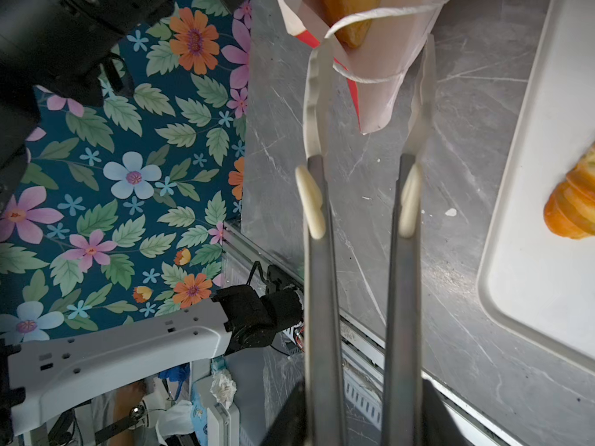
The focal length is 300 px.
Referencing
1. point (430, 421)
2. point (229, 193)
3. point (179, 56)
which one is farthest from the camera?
point (229, 193)

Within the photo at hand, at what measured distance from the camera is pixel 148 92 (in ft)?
2.069

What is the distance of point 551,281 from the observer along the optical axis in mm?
226

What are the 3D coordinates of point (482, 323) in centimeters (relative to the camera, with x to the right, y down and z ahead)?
(19.9, 10.2, 28.4)

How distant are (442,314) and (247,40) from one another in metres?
0.657

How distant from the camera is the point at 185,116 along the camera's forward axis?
67.5 cm

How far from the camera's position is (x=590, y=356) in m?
0.206

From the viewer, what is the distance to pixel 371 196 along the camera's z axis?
0.396 m

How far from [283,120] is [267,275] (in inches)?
11.19

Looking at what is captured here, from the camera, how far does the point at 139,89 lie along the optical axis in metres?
0.621

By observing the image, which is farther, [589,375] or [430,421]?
[589,375]

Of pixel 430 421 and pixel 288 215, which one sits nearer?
pixel 430 421

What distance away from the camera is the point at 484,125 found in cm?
26.7

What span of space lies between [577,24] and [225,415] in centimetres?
94.5

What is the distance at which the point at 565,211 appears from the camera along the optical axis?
19.4 cm

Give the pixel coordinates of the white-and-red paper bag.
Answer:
[377, 99]

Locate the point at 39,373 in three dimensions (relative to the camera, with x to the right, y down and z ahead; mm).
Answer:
(-221, 126, 318)

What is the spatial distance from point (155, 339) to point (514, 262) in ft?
1.299
